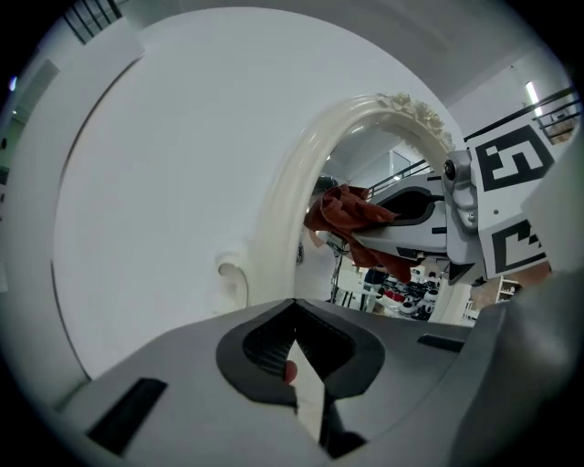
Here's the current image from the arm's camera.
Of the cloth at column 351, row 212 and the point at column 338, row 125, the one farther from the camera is the point at column 338, row 125.
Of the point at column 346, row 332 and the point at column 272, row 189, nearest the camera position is the point at column 346, row 332.
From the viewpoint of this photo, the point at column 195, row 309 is 5.3 in away.
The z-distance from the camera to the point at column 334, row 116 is 6.1 in.
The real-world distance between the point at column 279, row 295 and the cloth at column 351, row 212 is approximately 4.5 in.
